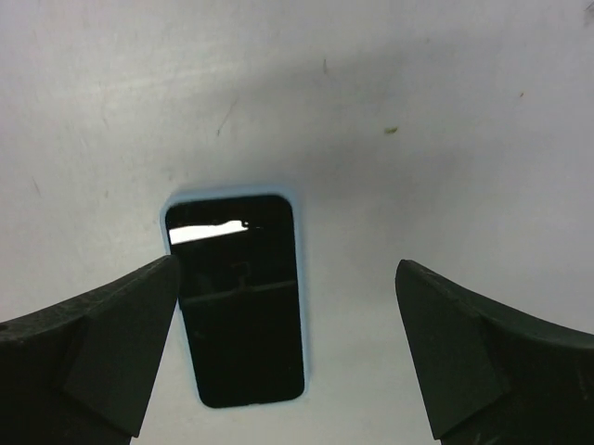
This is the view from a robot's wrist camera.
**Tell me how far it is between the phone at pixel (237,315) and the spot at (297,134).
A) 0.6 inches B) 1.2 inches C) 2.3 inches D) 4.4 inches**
D

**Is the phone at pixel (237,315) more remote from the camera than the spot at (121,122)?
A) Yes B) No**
A

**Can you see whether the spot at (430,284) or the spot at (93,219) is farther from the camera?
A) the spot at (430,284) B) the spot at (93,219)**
B

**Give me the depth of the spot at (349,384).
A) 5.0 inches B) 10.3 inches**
B

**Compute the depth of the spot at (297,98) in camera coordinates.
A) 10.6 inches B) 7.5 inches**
B

